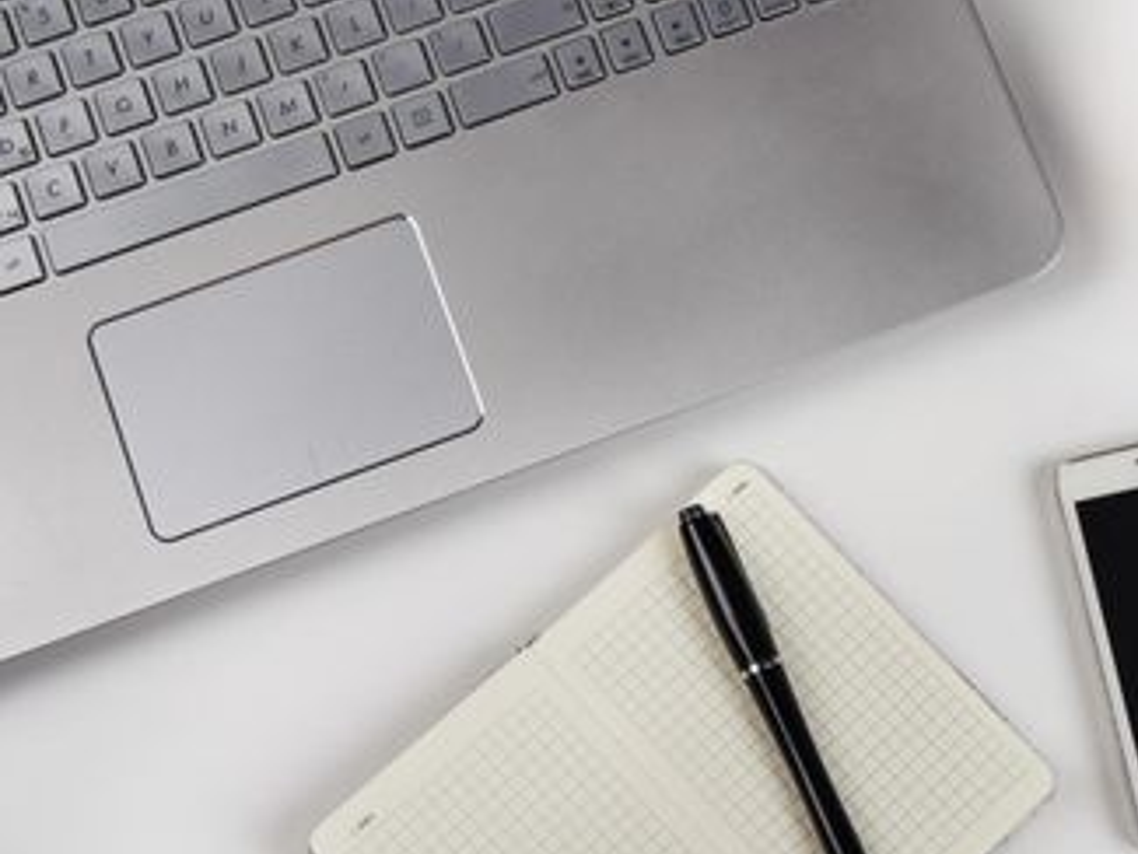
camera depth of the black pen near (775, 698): 917 mm
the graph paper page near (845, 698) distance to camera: 930 mm
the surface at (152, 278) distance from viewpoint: 922 mm
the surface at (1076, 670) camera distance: 937 mm
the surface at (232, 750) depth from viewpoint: 929 mm
